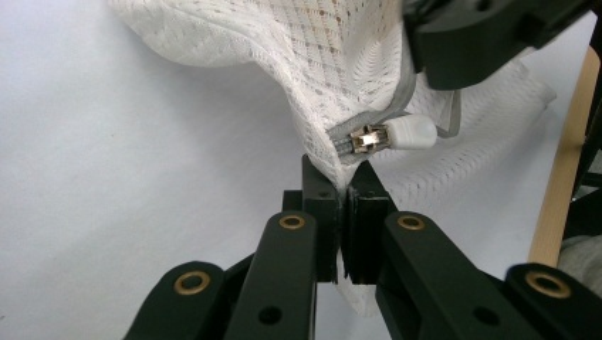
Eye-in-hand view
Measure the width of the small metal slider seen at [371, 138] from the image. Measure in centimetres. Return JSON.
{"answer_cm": 1.1}
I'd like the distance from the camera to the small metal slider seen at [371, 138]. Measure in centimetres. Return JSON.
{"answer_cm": 9.6}
